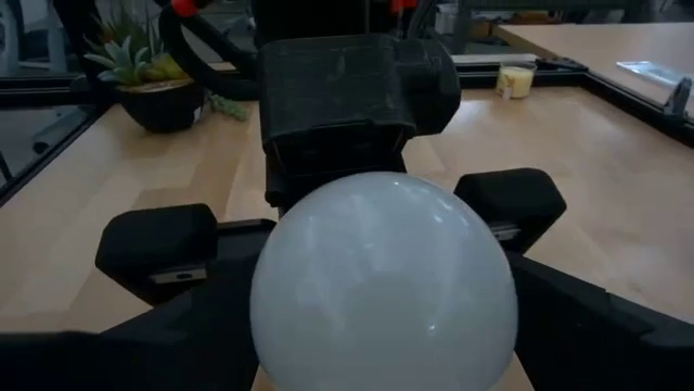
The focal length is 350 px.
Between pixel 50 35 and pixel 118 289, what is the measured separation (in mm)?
2446

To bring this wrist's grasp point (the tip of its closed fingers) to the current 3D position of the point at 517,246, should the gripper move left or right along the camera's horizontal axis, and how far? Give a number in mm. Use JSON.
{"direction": "right", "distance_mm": 64}

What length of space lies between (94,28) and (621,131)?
2.148 feet

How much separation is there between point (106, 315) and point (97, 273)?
43 mm

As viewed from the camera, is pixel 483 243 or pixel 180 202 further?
pixel 180 202

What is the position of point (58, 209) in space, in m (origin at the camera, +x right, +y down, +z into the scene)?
(-0.255, 0.010, 0.305)

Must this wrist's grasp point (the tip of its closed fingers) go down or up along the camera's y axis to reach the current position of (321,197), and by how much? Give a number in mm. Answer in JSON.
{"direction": "up", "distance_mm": 19}

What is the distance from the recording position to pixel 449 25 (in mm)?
1927

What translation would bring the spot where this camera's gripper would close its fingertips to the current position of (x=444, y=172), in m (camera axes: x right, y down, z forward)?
(0.083, -0.044, 0.242)

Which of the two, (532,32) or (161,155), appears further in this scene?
(532,32)

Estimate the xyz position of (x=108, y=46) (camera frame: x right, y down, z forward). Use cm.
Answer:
(-27.0, -16.9, 39.2)

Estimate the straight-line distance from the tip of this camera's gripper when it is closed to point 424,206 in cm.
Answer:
3.6

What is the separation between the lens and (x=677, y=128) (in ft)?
1.318

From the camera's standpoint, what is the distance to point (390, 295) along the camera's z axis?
0.227ft

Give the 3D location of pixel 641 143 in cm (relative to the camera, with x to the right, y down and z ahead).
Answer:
(33.2, -6.1, 39.8)

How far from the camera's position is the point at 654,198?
12.42 inches

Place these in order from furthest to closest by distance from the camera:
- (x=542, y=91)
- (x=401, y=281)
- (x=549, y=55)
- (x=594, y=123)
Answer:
(x=549, y=55) > (x=542, y=91) > (x=594, y=123) > (x=401, y=281)

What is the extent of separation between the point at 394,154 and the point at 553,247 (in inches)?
8.21

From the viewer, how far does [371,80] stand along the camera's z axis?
0.110 metres

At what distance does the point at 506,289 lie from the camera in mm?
77

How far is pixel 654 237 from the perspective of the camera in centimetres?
27.6

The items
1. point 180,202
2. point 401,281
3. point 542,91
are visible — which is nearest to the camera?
point 401,281

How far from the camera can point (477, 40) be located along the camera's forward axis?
78.52 inches

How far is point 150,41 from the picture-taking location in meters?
0.410

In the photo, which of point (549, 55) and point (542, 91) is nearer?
point (542, 91)

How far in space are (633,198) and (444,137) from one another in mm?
187

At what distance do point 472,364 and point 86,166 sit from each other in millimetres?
421
